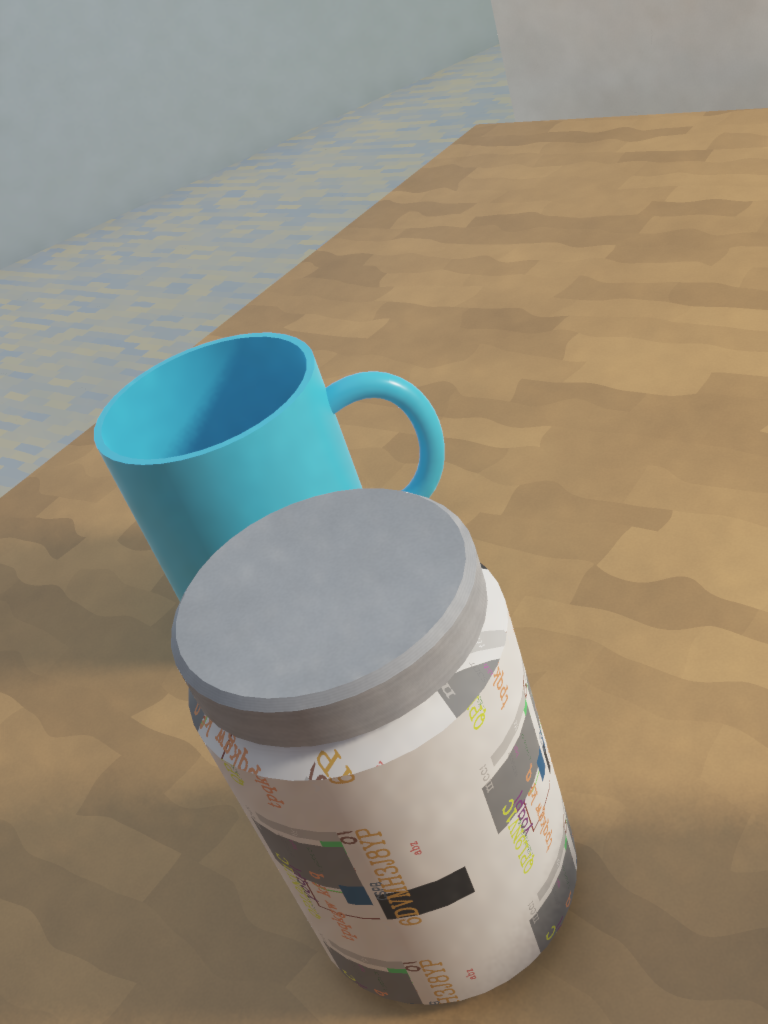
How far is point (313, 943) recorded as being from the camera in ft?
0.988

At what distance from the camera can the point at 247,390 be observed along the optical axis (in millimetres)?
423

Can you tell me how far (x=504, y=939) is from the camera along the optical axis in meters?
0.261

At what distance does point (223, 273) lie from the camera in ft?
9.379

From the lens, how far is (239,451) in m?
0.347

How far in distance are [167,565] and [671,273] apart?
322mm

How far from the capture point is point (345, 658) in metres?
0.213

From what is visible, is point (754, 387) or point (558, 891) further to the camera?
point (754, 387)

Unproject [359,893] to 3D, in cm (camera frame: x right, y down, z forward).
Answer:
(-0.6, 8.9, 24.2)

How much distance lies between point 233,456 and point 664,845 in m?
0.180

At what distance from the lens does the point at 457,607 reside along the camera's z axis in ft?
0.714

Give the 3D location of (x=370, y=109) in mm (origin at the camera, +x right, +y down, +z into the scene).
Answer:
(-48, -1436, 3713)

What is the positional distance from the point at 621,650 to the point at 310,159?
3339 millimetres

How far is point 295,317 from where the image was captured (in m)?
0.644

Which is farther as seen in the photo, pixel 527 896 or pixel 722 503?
pixel 722 503

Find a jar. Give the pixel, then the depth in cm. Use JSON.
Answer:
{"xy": [382, 739], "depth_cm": 21.6}

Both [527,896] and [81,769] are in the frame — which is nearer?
[527,896]

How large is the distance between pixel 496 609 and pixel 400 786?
46 mm
